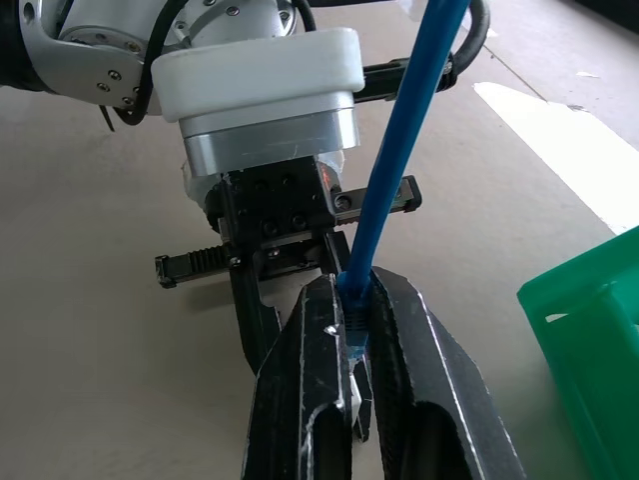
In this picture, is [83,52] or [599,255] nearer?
[599,255]

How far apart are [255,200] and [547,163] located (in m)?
0.191

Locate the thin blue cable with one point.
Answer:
(400, 151)

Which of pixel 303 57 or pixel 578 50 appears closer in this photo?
pixel 303 57

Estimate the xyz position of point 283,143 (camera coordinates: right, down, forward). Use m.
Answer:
(-0.009, -0.027, 0.111)

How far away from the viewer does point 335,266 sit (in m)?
0.155

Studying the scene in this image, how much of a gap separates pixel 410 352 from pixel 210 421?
11.2 centimetres

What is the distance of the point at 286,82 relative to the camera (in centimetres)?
10.2

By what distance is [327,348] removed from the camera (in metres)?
0.066

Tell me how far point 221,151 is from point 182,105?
0.015 meters

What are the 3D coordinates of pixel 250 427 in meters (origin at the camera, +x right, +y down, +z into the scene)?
(-0.010, 0.029, 0.060)

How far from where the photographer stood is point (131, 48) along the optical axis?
175 millimetres

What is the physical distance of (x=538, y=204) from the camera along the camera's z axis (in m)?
0.214

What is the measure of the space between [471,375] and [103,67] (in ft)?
0.655

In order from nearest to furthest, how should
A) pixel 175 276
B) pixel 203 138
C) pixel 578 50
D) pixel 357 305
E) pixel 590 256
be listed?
pixel 357 305 → pixel 203 138 → pixel 590 256 → pixel 175 276 → pixel 578 50

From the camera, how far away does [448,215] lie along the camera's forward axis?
0.689 ft

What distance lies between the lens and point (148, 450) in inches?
5.60

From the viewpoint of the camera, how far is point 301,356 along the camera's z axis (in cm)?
6.5
